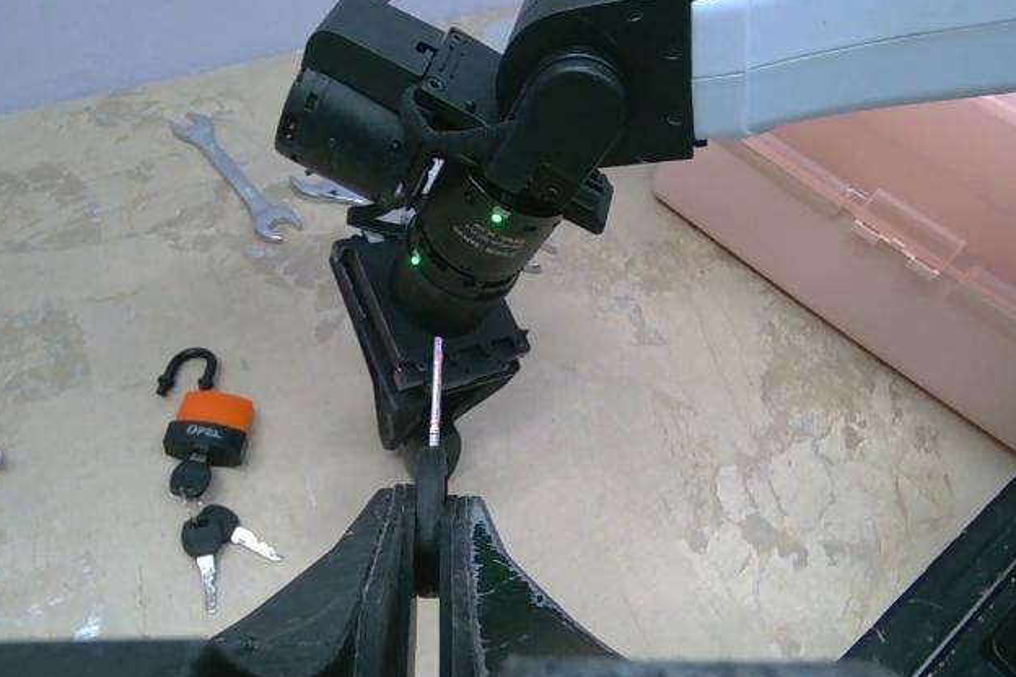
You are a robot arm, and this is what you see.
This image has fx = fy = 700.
In reality, the padlock is 4.2 centimetres wide.
The estimated depth of the key at (x=204, y=539) from the camera is 39.2 centimetres.
